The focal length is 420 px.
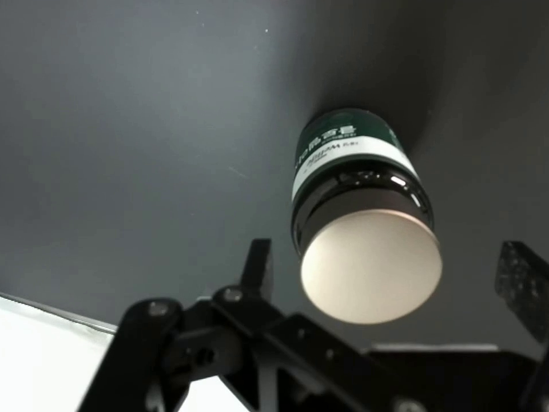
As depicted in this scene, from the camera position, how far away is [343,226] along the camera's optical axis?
0.150 meters

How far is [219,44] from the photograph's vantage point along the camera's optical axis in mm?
235

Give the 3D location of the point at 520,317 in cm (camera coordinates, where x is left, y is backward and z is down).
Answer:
(-8.4, -13.7, 3.8)

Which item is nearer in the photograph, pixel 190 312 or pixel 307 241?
pixel 190 312

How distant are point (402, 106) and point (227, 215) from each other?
13.4 centimetres

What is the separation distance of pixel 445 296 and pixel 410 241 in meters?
0.191

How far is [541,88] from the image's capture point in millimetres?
231

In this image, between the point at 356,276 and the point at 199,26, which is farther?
the point at 199,26

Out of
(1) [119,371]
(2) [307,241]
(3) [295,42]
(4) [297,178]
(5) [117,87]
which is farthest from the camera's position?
(5) [117,87]

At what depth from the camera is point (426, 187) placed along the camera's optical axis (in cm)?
26.8

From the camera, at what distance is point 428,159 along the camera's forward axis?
25.8 centimetres

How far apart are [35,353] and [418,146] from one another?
319 mm

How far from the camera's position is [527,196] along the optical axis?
0.872 feet

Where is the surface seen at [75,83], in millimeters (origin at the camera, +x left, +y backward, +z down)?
(114, -253, -70)

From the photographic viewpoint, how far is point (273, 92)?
0.805 ft

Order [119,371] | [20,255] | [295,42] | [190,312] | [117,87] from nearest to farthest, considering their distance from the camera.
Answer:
[119,371], [190,312], [295,42], [117,87], [20,255]

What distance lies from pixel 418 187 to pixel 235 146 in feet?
0.417

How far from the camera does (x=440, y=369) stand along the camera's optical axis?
8.7 cm

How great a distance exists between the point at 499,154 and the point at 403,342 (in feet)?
0.569

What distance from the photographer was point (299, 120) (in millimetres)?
252

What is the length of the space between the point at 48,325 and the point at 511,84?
14.78 inches

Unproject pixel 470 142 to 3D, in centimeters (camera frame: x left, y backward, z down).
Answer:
(-12.1, -25.0, -3.9)

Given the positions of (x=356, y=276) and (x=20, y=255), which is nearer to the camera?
(x=356, y=276)
